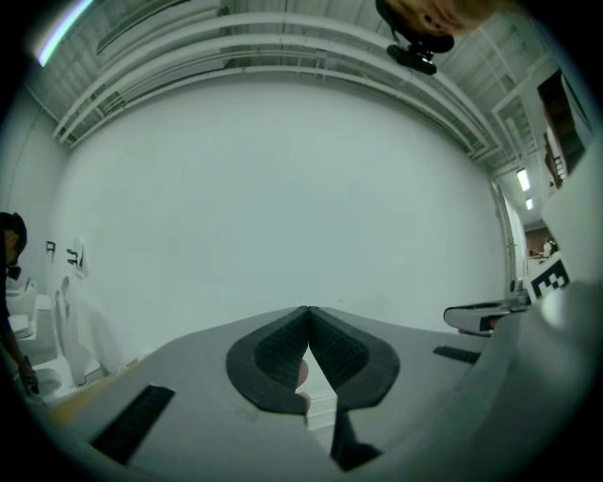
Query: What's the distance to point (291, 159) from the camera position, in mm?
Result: Its depth is about 608 millimetres.
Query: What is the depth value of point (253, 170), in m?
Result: Looks like 0.572 metres.
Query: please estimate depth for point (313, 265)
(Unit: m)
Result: Close to 0.525 metres.
